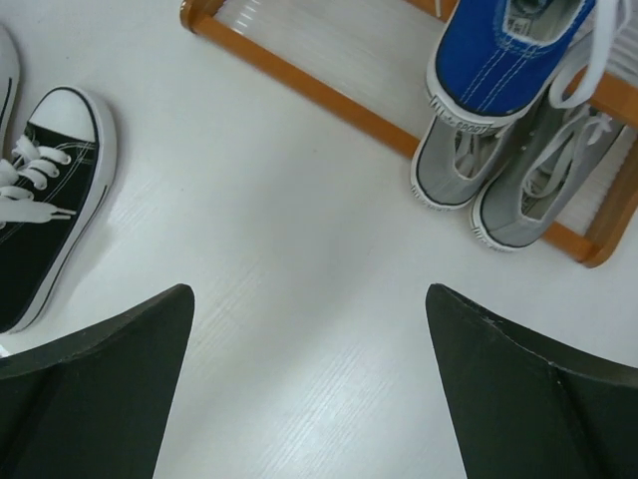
**Question:** Depth check: is the blue shoe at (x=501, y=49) closer to or farther from the camera than the black sneaker at (x=54, y=187) is? Answer closer or farther.
**Answer:** Closer

**Question:** Work out the camera-relative left/right, up/down and forward/back move that takes the black sneaker at (x=54, y=187) to the spot where the grey sneaker at (x=565, y=145) is.
**Answer:** Right 459 mm / up 29 mm / back 42 mm

**Question:** Toward the blue shoe, does the grey sneaker at (x=565, y=145) need to move up or down in the image?
**Answer:** Up

**Question:** Across the image, toward the black sneaker at (x=54, y=187), which way does the blue shoe need to go? Left or right?
**Answer:** Left

